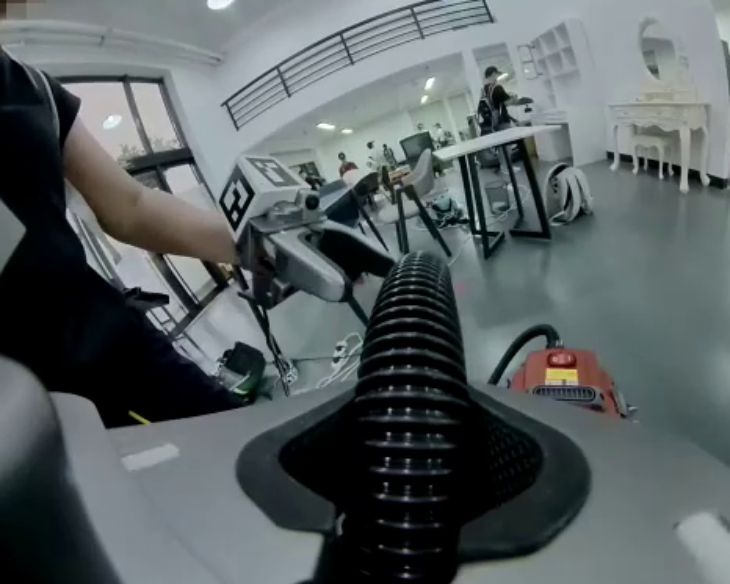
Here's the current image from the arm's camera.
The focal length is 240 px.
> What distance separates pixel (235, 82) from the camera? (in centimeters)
Its depth is about 372 cm.
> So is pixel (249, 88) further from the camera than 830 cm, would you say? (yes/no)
No
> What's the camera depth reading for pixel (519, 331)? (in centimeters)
Estimated at 95 cm.
